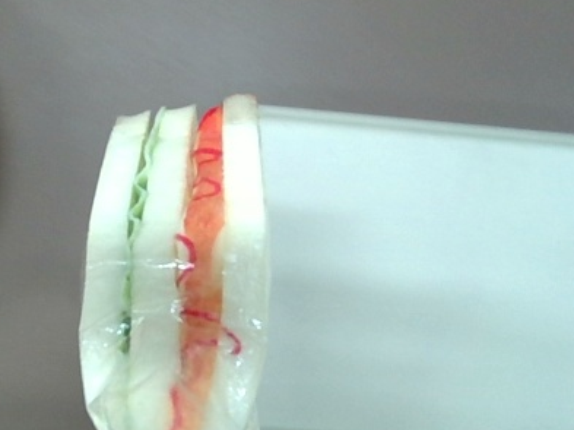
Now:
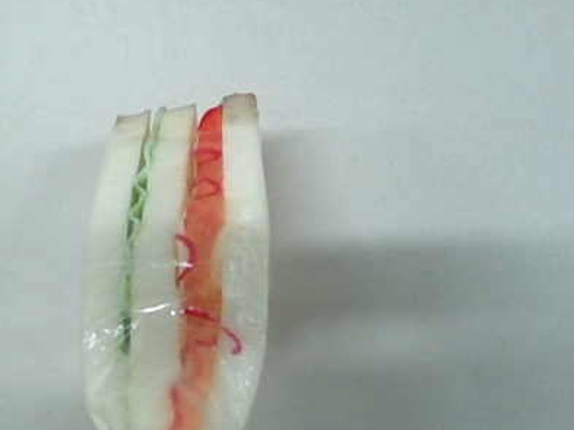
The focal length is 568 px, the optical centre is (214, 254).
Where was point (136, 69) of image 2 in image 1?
[442, 186]
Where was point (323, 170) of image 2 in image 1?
[528, 256]
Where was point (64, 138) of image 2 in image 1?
[393, 215]
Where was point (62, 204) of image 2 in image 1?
[382, 250]
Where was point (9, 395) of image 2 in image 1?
[322, 353]
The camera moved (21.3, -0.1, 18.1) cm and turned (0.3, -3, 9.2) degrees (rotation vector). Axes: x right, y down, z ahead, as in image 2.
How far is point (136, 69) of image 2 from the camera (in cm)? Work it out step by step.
Match in image 1: (442, 186)
Lens distortion: small
Corrected for the turn = (442, 186) rotated by (-0.3, 3, -9.2) degrees = (463, 149)
Disparity in x = 463 - 136 = 327 px
Pixels from centre = 463 - 214 = 249 px
Depth = (focal length · move right - pixels from centre · move ahead) / disparity = (568 · 21.3 - 249 · 18.1) / 327 = (12098.4 - 4506.9) / 327 = 7591.5 / 327 = 23.2 cm
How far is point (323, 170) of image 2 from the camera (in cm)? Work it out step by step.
Match in image 1: (528, 256)
Lens distortion: small
Corrected for the turn = (528, 256) rotated by (-0.3, 3, -9.2) degrees = (564, 205)
Disparity in x = 564 - 323 = 241 px
Pixels from centre = 564 - 214 = 350 px
Depth = (focal length · move right - pixels from centre · move ahead) / disparity = (568 · 21.3 - 350 · 18.1) / 241 = (12098.4 - 6335) / 241 = 5763.4 / 241 = 23.9 cm
